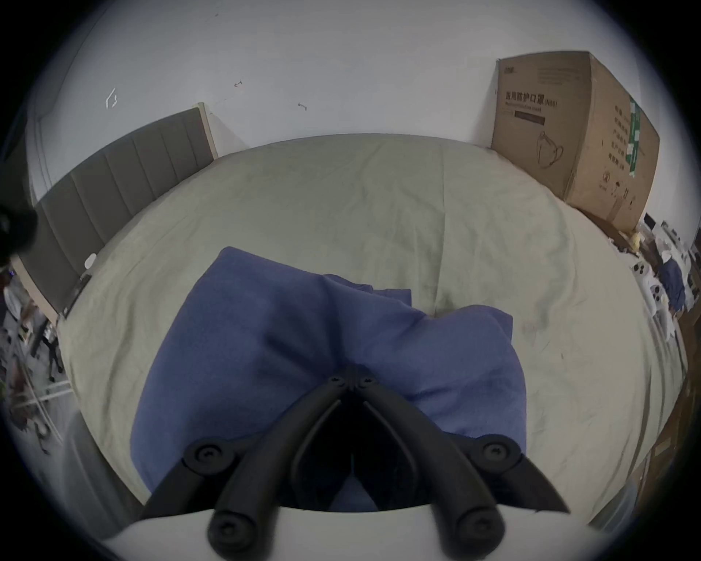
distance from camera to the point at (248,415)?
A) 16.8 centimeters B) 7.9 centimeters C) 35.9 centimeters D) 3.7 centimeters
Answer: B
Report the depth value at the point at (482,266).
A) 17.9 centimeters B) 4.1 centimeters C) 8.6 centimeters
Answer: A
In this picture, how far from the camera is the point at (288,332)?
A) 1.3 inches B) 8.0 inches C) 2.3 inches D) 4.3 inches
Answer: D
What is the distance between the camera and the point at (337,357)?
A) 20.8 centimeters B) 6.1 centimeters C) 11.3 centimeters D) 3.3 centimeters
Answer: C
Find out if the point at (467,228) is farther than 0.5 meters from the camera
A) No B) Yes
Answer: A
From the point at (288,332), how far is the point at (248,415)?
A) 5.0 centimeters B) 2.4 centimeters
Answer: A
